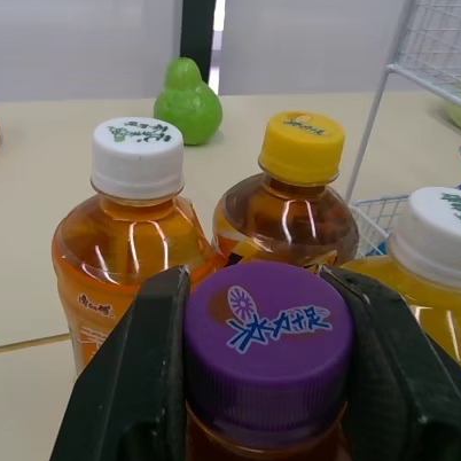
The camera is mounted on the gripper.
Does nudging the purple-capped bottle near (266, 327) on its left side, as the camera sees it, move it farther or closer, relative to the white cap near (137, 150)?
Farther

Under the rule 'ignore the white cap near (137, 150) unless it is the nearer of it and the purple-capped bottle near (266, 327) to the lens', is the white cap near (137, 150) ignored?
Yes

Suppose the white cap near (137, 150) gets flicked horizontally so it leaves the picture as soon as possible. Does it go right or left?
Left

